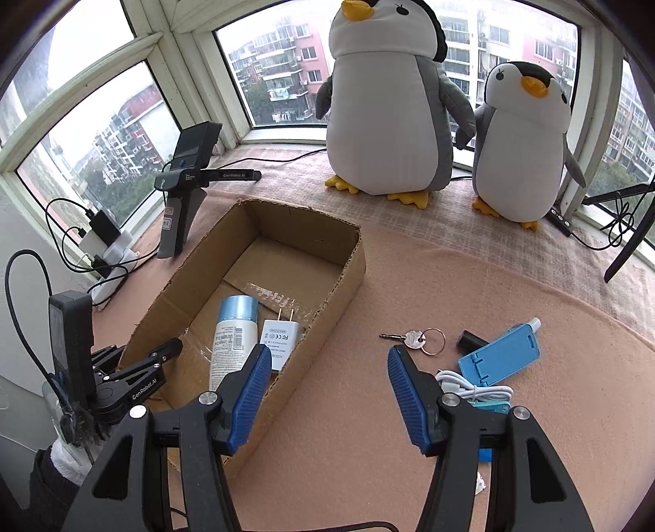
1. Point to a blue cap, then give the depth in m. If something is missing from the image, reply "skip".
column 238, row 309, 0.222 m
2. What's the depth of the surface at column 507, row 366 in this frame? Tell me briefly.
0.156 m from the camera.
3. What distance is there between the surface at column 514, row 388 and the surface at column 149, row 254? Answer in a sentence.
It comes to 0.522 m.
